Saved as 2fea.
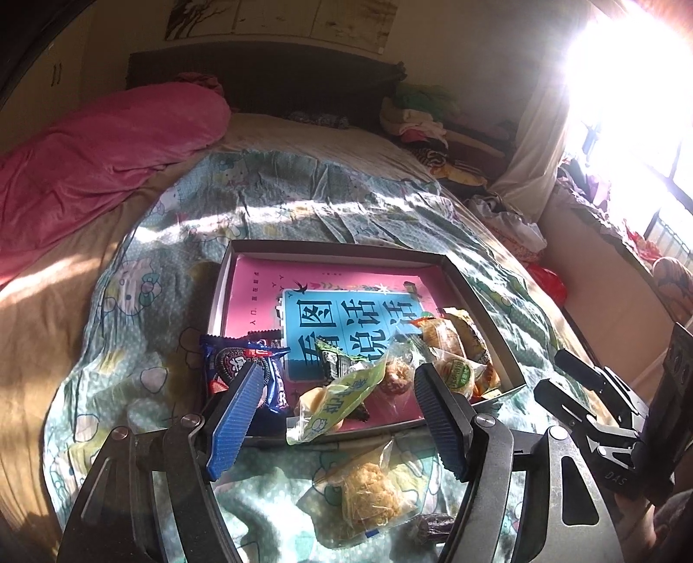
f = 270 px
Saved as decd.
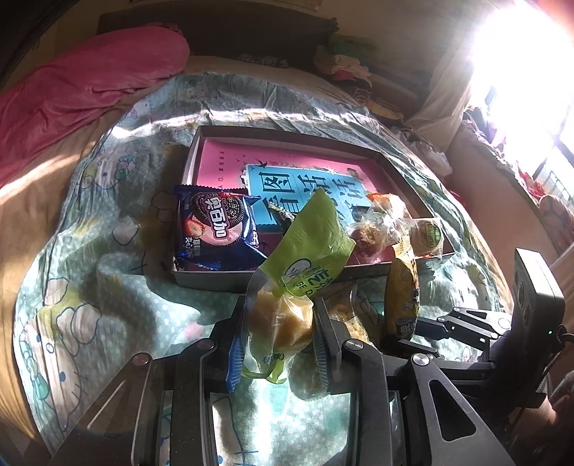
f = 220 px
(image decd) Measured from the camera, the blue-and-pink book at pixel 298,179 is 268 mm away.
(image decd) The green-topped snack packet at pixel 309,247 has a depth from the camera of 96 mm.
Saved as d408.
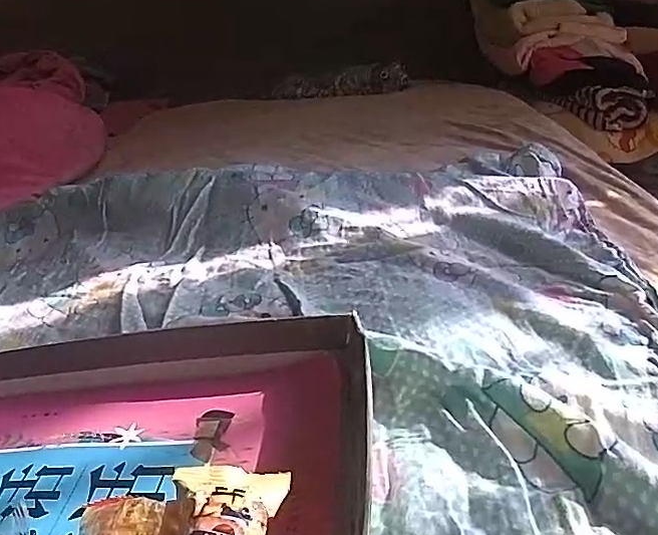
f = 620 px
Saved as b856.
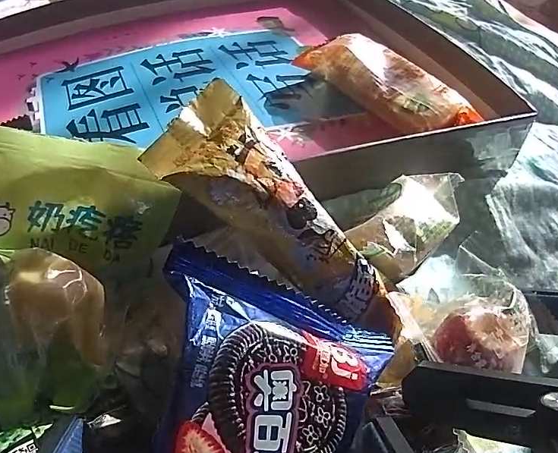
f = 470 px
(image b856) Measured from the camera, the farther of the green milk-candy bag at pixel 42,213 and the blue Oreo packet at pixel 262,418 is the green milk-candy bag.
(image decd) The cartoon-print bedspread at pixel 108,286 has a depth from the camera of 115 mm.
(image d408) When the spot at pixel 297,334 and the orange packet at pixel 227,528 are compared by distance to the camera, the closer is the orange packet at pixel 227,528.
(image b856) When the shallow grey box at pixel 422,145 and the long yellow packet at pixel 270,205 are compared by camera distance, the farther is the shallow grey box.
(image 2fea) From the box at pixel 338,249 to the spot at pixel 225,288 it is 150 mm.
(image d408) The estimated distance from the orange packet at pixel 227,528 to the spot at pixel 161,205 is 467 mm.
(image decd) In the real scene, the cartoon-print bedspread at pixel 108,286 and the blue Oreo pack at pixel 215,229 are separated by 89 mm, point to point.
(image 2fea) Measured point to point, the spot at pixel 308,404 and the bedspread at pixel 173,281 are 210 mm apart.
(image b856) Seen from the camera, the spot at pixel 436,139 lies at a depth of 192 mm.
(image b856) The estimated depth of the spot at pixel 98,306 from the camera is 128 mm.
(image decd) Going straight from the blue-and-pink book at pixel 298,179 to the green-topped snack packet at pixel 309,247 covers 191 mm.
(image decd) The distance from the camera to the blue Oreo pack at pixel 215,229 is 142 mm.
